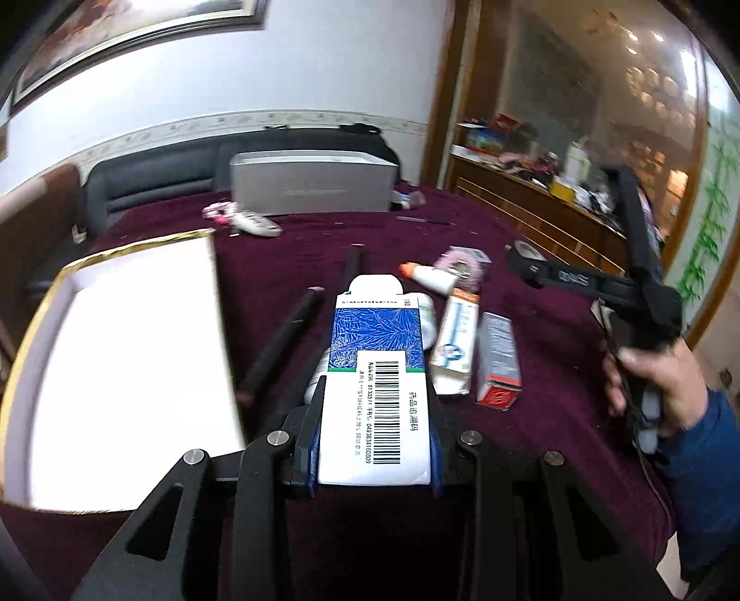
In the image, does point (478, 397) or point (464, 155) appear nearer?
point (478, 397)

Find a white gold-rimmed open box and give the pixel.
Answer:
(116,365)

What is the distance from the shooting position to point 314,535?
0.13 meters

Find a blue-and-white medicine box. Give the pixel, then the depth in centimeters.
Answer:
[377, 370], 9.7 centimeters

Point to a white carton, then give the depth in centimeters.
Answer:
[456, 342], 23.5 centimeters

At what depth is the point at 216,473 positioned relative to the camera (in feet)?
0.21

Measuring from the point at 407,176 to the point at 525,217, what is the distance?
100.5 cm

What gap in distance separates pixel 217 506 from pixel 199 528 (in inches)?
0.60

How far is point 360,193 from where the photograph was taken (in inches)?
18.61

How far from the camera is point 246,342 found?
24.2 centimetres

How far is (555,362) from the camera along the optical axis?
27.5 cm

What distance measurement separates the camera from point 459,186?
1346mm

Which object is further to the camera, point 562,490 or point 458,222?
point 458,222

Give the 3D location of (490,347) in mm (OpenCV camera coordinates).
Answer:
(106, 30, 235)

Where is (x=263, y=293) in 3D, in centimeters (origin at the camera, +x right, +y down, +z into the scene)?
(-11.9, -2.3, 30.1)

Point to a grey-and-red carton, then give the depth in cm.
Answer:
(498, 358), 22.4 cm

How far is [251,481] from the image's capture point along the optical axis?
0.06 meters

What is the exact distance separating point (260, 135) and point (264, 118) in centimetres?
18.0

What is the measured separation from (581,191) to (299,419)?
4.020ft

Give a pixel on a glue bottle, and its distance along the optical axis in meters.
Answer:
[430, 278], 0.334 meters

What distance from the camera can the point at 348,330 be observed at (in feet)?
0.35

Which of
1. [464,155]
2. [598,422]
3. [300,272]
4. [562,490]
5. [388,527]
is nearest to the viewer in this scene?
[562,490]

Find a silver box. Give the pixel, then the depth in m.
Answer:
(315,185), 0.432 m
